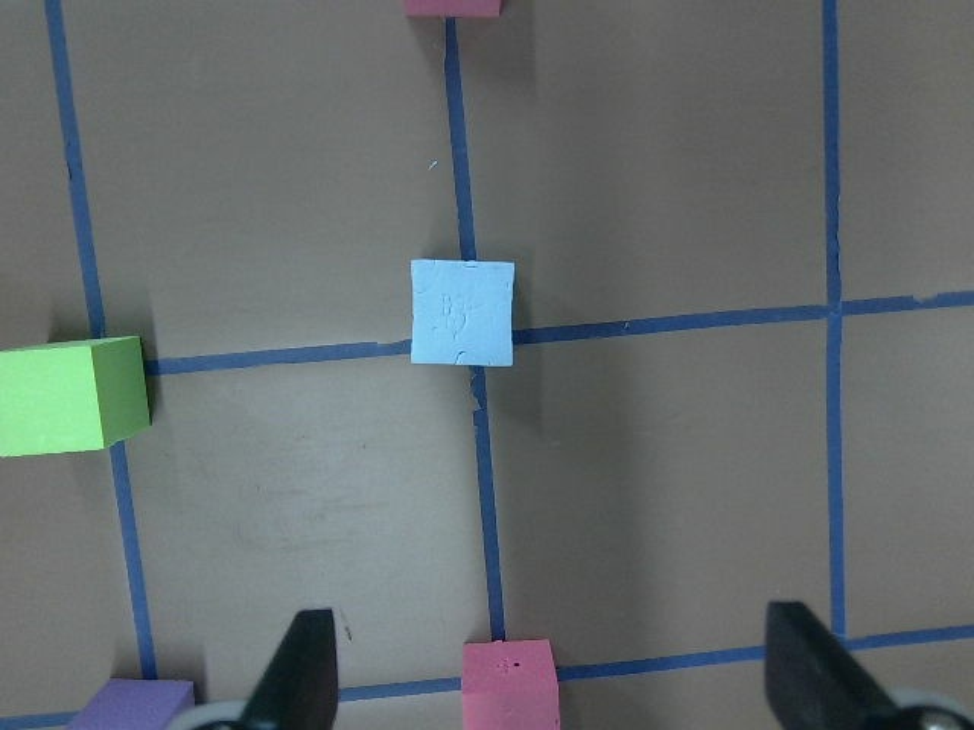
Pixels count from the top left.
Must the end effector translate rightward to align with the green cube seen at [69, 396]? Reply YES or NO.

NO

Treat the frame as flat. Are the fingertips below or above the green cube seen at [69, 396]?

below

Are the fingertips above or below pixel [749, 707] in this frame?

above

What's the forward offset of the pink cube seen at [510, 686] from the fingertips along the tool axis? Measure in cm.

26.4 centimeters

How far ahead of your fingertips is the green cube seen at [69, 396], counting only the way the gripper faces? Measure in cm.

24.4 centimeters

